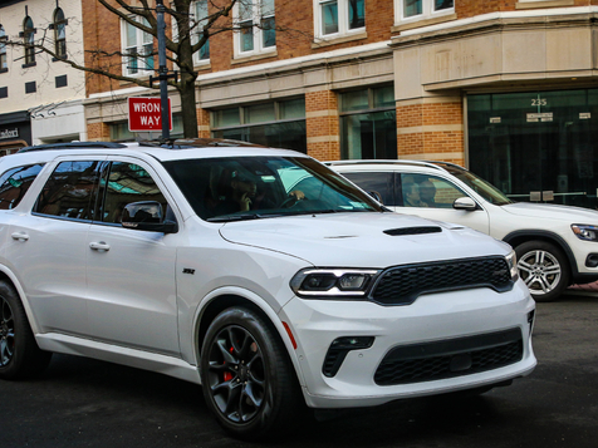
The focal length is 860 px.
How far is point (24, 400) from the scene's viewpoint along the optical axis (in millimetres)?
6159

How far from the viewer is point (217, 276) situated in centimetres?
509

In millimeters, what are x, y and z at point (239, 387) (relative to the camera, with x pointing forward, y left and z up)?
(4982, 346, -947)

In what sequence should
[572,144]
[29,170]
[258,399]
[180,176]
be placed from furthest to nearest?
[572,144] > [29,170] > [180,176] > [258,399]

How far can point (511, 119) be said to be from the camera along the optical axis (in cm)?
2018

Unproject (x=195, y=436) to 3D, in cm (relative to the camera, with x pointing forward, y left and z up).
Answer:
(516, 62, -128)

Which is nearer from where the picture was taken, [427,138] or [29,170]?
[29,170]

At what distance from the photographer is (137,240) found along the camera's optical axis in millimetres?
5727

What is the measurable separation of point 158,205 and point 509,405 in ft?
8.61

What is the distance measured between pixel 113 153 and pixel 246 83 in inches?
732

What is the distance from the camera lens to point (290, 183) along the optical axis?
6.08 meters

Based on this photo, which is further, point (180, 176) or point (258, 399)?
point (180, 176)

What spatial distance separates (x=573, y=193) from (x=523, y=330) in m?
15.7

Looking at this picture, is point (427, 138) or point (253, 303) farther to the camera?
point (427, 138)

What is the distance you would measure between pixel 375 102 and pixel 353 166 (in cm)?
1008

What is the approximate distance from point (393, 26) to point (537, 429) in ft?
55.1

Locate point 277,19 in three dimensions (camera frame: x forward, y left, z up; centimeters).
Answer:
(2352, 60, 559)

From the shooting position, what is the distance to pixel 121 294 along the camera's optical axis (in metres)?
5.79

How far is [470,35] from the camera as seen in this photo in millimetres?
19298

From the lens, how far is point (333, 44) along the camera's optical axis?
73.2ft

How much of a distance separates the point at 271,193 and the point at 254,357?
1.41m

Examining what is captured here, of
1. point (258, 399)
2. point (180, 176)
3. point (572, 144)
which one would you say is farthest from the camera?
point (572, 144)

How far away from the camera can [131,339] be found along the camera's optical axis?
18.8 feet
